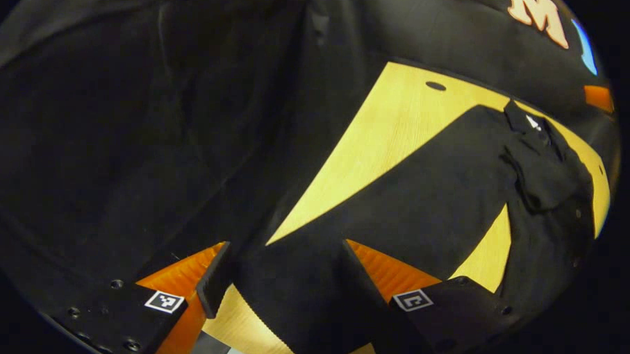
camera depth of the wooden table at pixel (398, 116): 31.6 cm
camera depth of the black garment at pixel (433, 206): 19.9 cm
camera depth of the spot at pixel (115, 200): 19.3 cm
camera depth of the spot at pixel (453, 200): 20.1 cm
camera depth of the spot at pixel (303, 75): 68.3 cm
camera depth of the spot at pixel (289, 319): 12.6 cm
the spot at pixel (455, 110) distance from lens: 33.6 cm
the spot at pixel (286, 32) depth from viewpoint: 45.4 cm
